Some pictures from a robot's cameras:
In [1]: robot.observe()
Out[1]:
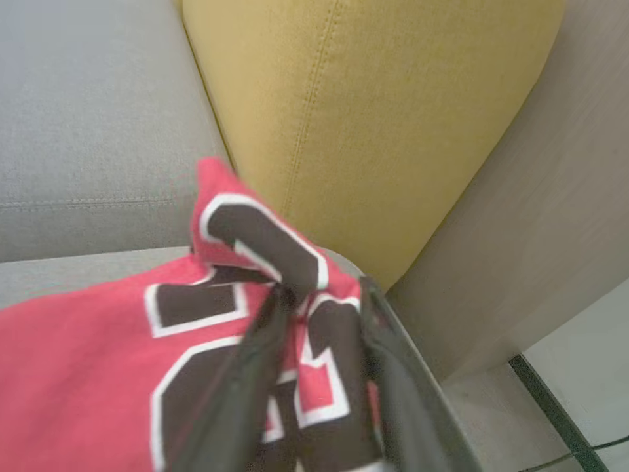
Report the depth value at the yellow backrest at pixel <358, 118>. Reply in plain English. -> I'd estimate 32.5 centimeters.
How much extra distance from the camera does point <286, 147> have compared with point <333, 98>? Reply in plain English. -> I'd say 4.9 centimeters.
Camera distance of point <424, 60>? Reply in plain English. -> Depth: 30.1 centimeters.
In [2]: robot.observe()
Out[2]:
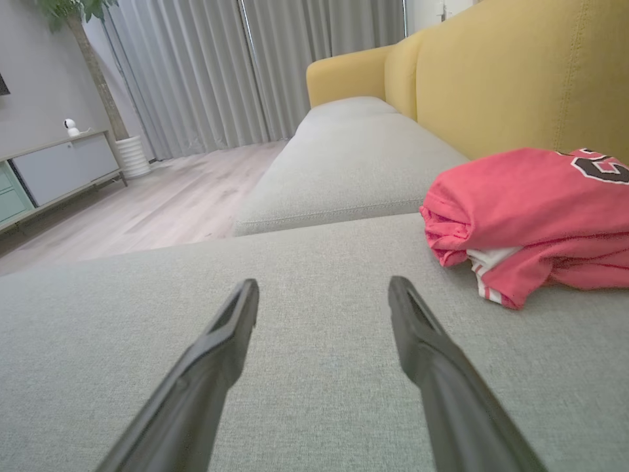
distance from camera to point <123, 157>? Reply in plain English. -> Point <123, 157> sits about 303.6 centimeters away.
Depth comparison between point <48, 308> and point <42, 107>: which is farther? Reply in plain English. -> That's point <42, 107>.
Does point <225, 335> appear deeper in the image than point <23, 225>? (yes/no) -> No.
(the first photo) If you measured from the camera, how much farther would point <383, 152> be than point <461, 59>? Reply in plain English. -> by 4.9 centimeters
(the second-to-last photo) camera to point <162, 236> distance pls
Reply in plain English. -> That's 38.9 centimeters.
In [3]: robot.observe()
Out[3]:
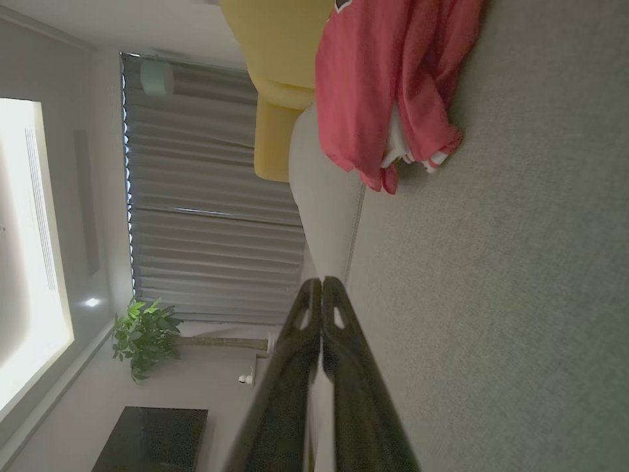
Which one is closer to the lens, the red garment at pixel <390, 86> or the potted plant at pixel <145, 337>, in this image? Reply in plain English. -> Going with the red garment.
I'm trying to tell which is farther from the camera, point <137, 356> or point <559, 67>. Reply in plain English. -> That would be point <137, 356>.
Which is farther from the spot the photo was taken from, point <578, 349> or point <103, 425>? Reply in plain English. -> Point <103, 425>.
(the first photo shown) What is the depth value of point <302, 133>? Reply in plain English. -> Roughly 34.1 centimeters from the viewpoint.
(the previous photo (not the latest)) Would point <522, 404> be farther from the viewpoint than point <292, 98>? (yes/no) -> No.
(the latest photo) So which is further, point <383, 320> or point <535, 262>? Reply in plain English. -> Looks like point <383, 320>.
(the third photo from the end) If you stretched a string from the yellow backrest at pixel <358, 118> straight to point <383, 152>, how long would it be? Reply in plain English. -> That's roughly 5.3 centimeters.
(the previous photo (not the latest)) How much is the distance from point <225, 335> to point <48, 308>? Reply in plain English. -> Straight line: 42.1 centimeters.
